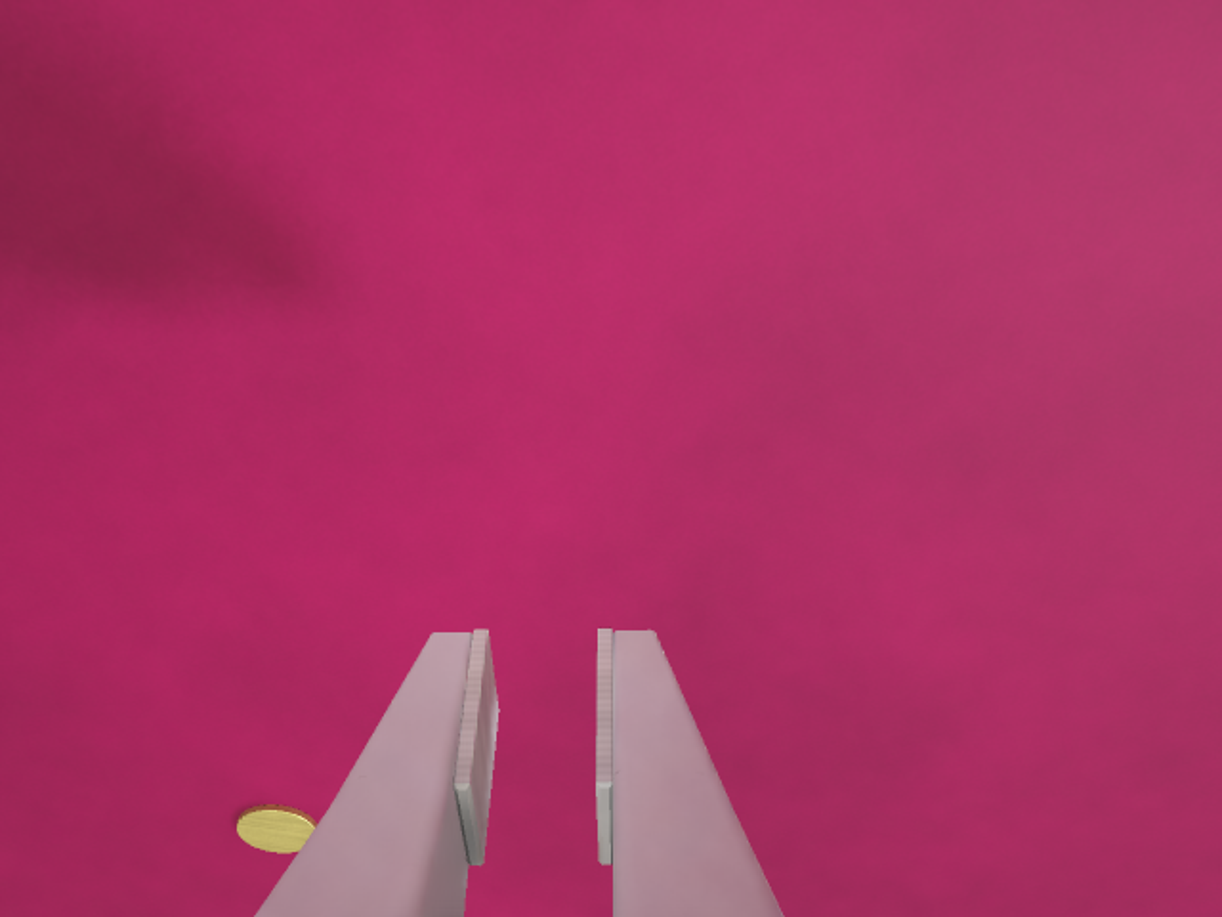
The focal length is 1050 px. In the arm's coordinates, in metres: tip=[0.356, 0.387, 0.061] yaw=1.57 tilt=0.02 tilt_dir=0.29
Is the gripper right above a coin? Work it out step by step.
Coin: pixel (275, 828)
Going straight down, the gripper lands at: (561, 372)
Offset right in the image ≈ -0.084 m
Offset up in the image ≈ -0.146 m
Image right, in the arm's axes = (cos(yaw), sin(yaw)) = (cos(1.57), sin(1.57)) = (0.001, 1.000)
Image up, in the arm's axes = (-sin(yaw), cos(yaw)) = (-1.000, 0.001)
Move = offset right * image right + offset up * image up = -0.084 * (0.001, 1.000) + (-0.146) * (-1.000, 0.001) = (0.146, -0.084) m
New position = tip + move = (0.356, 0.387) + (0.146, -0.084) = (0.502, 0.303) m
Distance to move = sqrt(0.146^2 + (-0.084)^2) = 0.168 m
Lined up (within 0.02 m)? 0.168 >= 0.02, so no
